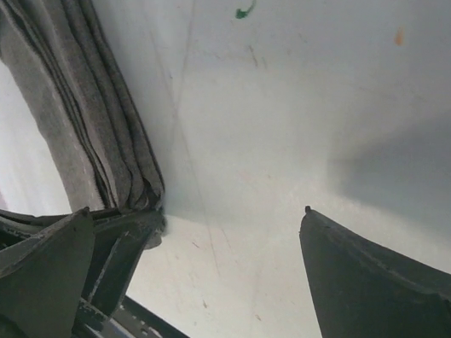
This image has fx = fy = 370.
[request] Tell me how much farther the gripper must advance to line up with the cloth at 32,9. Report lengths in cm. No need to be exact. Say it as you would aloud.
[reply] twenty centimetres
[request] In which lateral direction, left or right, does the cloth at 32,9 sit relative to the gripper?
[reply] left
